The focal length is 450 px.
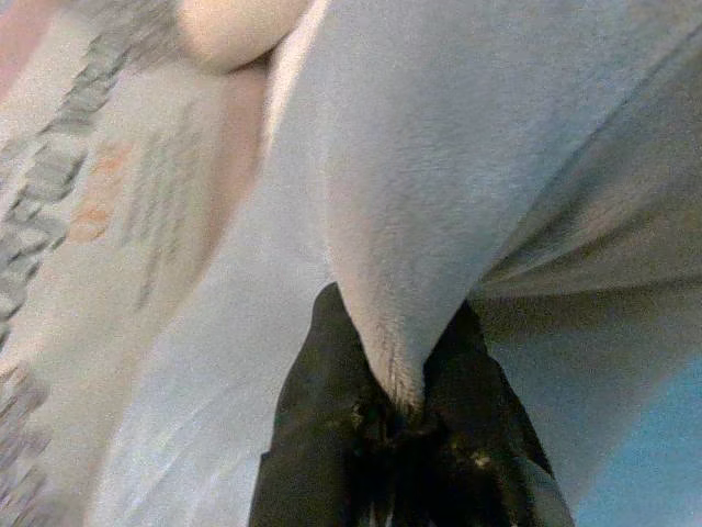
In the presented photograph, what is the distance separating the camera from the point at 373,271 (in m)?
0.062

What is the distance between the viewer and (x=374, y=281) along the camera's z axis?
6.2cm

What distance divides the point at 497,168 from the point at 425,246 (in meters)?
0.014

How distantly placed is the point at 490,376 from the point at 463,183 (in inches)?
1.05

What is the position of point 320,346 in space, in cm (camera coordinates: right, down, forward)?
(-0.4, 1.2, 6.3)

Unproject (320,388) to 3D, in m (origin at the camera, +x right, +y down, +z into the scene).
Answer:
(-0.004, 0.017, 0.060)

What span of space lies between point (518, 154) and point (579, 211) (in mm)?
15

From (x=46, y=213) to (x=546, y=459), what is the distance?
679mm

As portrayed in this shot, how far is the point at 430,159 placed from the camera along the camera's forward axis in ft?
0.199

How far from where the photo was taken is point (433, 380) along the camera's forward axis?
61 millimetres

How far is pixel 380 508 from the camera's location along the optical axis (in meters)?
0.059

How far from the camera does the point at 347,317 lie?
0.209 feet

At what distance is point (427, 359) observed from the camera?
0.062 meters

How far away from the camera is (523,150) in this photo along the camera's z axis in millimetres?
60

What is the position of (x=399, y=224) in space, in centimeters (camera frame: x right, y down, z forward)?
(0.7, -0.5, 6.0)

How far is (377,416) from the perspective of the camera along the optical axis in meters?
0.059

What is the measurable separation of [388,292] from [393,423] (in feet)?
0.058
